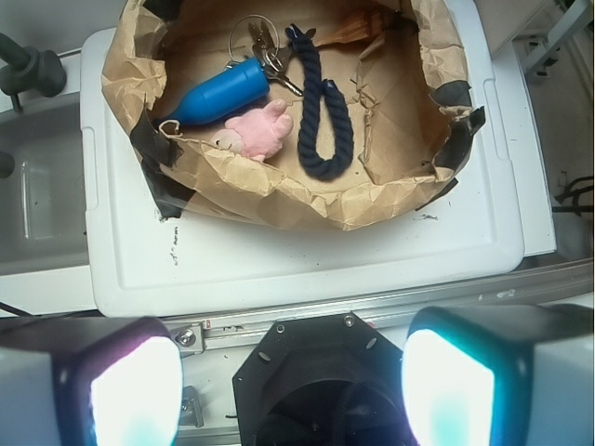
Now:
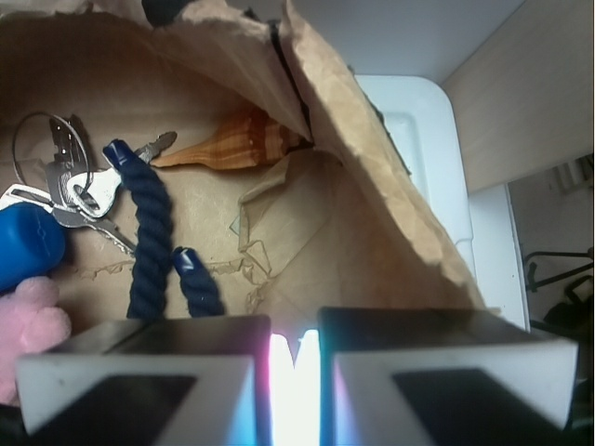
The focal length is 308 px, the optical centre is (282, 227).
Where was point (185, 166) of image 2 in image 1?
[324, 47]
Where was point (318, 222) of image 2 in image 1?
[401, 72]
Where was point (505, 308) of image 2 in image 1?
[520, 128]
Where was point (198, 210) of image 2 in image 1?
[332, 70]
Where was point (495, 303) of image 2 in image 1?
[514, 125]
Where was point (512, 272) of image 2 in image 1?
[524, 107]
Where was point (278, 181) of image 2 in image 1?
[381, 43]
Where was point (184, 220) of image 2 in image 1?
[325, 76]
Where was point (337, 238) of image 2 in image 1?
[413, 80]
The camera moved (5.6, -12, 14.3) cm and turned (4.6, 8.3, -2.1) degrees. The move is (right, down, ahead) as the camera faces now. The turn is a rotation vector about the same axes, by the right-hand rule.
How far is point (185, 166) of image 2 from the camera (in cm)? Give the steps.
In image 1: (324, 47)
Lens distortion: small
Corrected for the turn = (324, 47) rotated by (-4.6, -8.3, 2.1) degrees = (284, 81)
Shift in x = 284 - 185 = 99 px
Pixels from centre = 284 - 282 = 2 px
Depth = (focal length · move right - pixels from centre · move ahead) / shift = (308 · 5.6 - 2 · 14.3) / 99 = (1724.8 - 28.6) / 99 = 1696.2 / 99 = 17.1 cm
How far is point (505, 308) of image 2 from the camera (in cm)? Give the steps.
In image 1: (520, 128)
Lens distortion: too large to triangulate
Estimated depth ≈ 18.8 cm
